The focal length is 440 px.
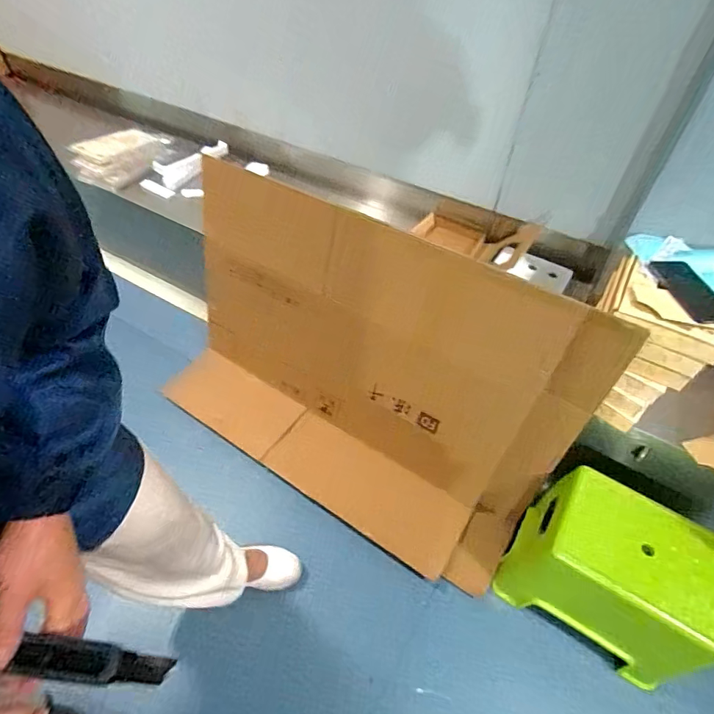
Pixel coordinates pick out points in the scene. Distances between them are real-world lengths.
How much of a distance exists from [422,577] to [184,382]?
899 millimetres

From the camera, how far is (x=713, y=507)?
2.981 feet

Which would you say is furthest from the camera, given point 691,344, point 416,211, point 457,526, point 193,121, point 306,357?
point 193,121

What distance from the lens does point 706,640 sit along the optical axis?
2.484 feet

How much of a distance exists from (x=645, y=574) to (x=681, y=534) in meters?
0.112

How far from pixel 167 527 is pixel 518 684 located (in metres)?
0.835

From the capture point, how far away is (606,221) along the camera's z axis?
1.108 m

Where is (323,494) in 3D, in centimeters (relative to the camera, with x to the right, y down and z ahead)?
(-8.9, 36.5, 115.5)

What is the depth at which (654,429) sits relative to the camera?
0.881 meters

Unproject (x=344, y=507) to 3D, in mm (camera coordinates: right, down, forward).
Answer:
(-32, 392, 1132)

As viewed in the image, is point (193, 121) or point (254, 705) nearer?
point (254, 705)

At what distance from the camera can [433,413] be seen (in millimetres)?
1104

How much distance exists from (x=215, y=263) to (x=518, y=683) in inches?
50.61

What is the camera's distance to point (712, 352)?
730 mm

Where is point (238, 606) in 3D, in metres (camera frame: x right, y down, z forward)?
(-0.276, 0.581, 1.015)

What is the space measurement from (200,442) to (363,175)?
3.147 ft

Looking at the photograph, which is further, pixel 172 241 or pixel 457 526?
pixel 172 241

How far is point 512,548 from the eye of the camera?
1.044 m

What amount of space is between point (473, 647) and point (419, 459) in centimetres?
44.0

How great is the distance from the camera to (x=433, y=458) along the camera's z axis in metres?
1.163

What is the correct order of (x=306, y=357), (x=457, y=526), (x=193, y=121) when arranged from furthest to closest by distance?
(x=193, y=121) → (x=306, y=357) → (x=457, y=526)

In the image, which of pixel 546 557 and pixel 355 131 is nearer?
pixel 546 557

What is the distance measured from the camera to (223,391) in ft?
4.479
